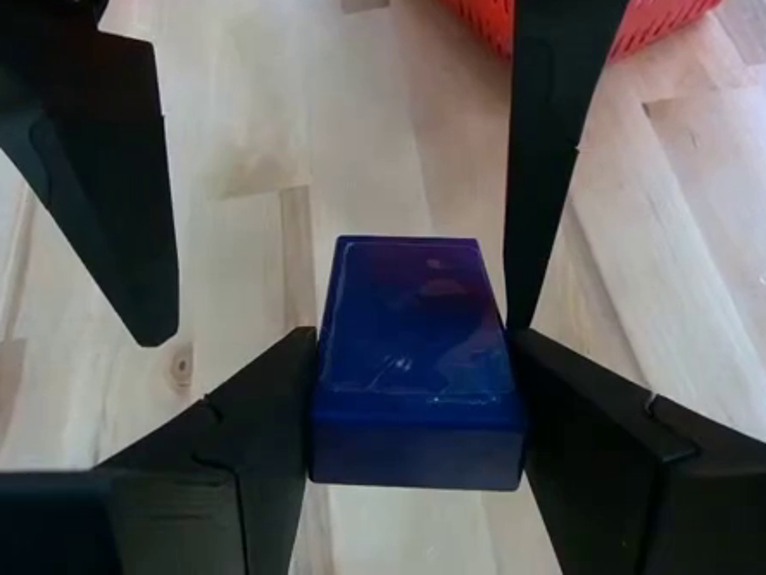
> What's the z-distance of the blue block at (418, 404) from the camera, in millimeters? A rough figure will do. Answer in a sentence.
From the lens, the blue block at (418, 404) is about 86 millimetres away.
> For my lab report, what is the width of the blue block at (418, 404), in millimeters? A rough figure will do. Answer in a sentence.
The physical width of the blue block at (418, 404) comes out to 31 millimetres.
